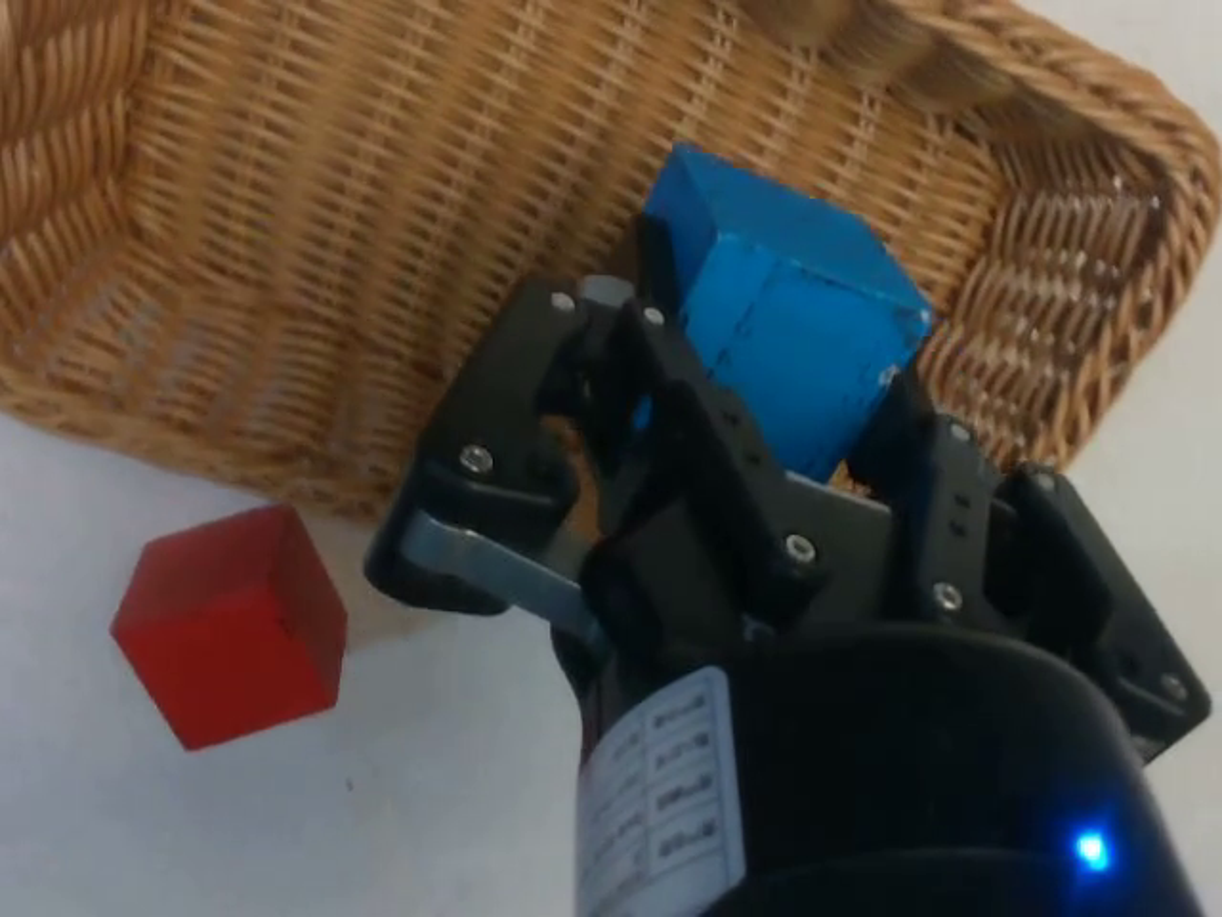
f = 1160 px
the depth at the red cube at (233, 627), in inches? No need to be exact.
13 inches

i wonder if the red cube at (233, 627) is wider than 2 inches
Yes

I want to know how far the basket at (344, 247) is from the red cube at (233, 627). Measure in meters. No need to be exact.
0.12 meters

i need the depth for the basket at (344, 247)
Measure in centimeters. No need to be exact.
33 centimeters

